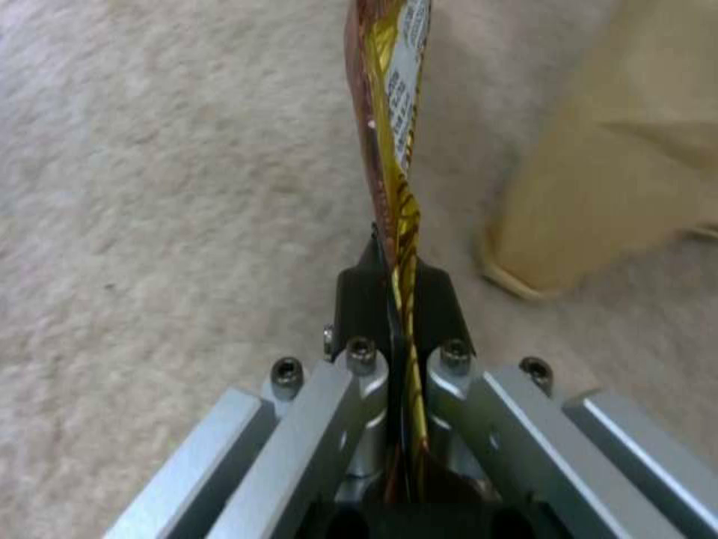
- What is the true 3D distance from the point at (x=363, y=455) to the point at (x=479, y=222)?
A: 17.4 centimetres
B: 11.1 centimetres
- B
- Which is the more distant of the point at (x=25, y=99) and the point at (x=363, y=455)?
A: the point at (x=25, y=99)
B: the point at (x=363, y=455)
- A
- What's farther from the viewpoint: the point at (x=4, y=147) or the point at (x=244, y=434)?
A: the point at (x=4, y=147)
B: the point at (x=244, y=434)
- A
- Estimate how far from the lens the point at (x=479, y=222) is.
A: 5.1 centimetres
B: 17.2 centimetres
C: 9.4 centimetres
- B
- Depth comparison between the point at (x=80, y=339) and the point at (x=340, y=101): which is farther?
A: the point at (x=340, y=101)
B: the point at (x=80, y=339)
- A
- If you stretched a string from the point at (x=25, y=99) straight to the point at (x=340, y=101), how long would it be?
A: 13.5 centimetres
B: 7.1 centimetres
C: 25.4 centimetres
- A
